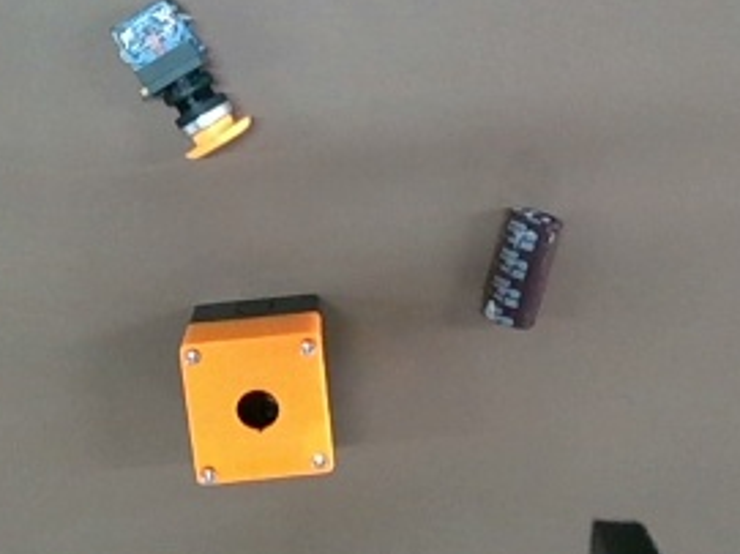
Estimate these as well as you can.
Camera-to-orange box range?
21.1 in
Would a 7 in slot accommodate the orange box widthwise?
Yes
